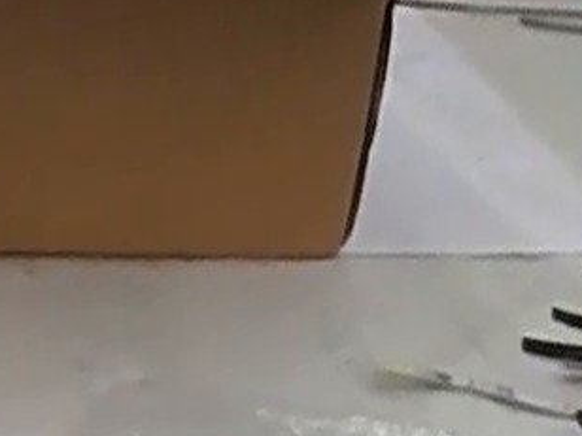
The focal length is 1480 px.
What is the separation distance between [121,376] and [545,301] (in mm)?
278

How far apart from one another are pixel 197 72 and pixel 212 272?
48.2 cm

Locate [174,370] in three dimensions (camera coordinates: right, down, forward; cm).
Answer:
(-6.3, 8.3, 79.9)

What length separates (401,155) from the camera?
1248mm

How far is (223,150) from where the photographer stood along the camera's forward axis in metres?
1.52

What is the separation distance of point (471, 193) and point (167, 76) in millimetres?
313

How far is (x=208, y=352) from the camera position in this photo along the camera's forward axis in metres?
0.82

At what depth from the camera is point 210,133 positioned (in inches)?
58.88

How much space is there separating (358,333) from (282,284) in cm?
7.6

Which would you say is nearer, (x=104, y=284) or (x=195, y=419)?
(x=195, y=419)

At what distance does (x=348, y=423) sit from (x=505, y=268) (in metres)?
0.23

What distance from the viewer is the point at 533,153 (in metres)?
1.29

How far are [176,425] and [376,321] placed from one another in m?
0.16

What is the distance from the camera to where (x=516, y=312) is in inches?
35.31

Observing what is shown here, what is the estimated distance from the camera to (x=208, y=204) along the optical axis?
5.404ft

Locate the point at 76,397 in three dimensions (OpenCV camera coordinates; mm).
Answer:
(-112, 94, 774)

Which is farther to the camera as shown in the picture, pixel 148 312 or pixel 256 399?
pixel 148 312

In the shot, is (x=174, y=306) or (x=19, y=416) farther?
(x=174, y=306)

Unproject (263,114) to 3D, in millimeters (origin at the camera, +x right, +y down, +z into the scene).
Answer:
(-27, -102, 1452)

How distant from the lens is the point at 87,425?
75.4cm

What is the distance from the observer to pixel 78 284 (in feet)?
2.92
